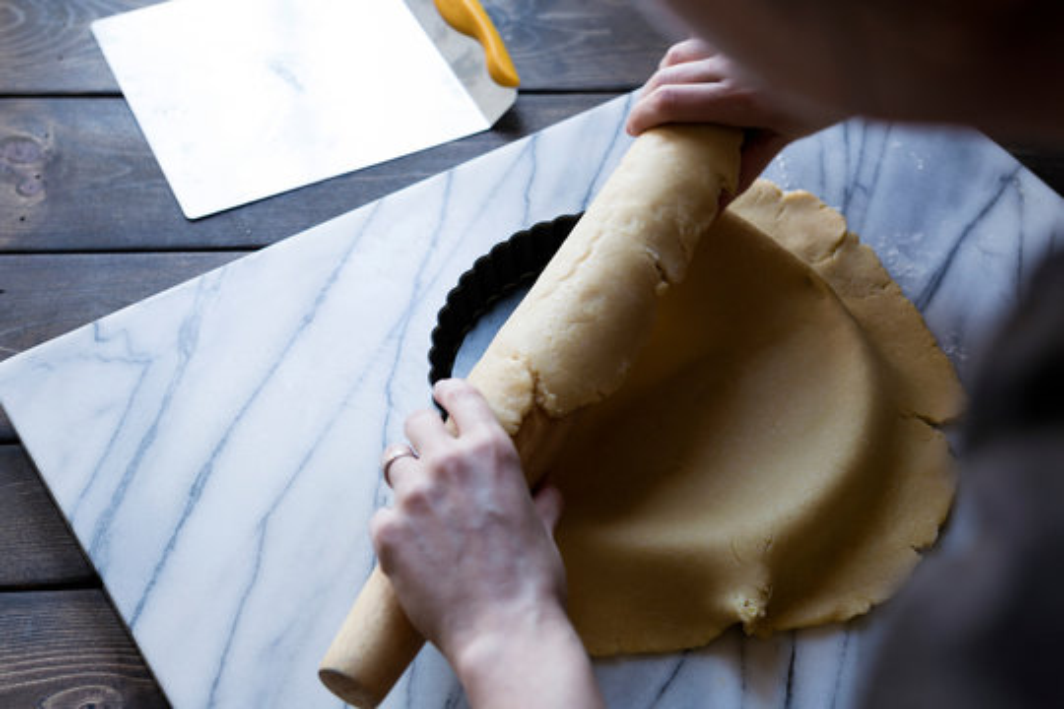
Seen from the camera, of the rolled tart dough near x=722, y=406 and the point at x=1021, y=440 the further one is the rolled tart dough near x=722, y=406.
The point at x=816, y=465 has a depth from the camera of 0.82 meters.
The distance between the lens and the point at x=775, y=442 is 0.83 meters.
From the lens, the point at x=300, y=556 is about 0.83 meters away.
